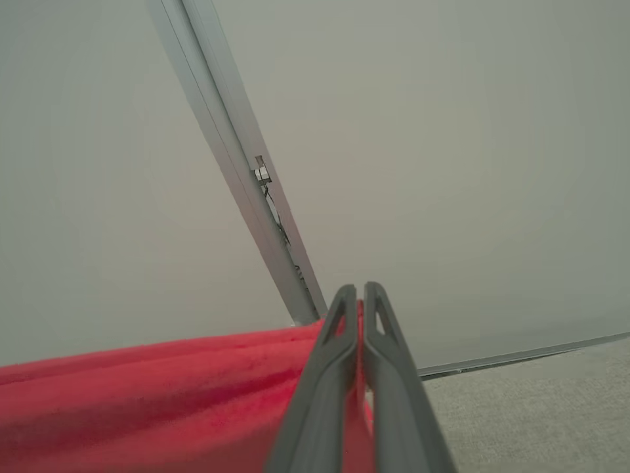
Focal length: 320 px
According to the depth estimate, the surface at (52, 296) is 0.55 m from the camera.
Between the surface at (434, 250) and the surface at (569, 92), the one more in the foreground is the surface at (569, 92).
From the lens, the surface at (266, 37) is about 0.37 m away.
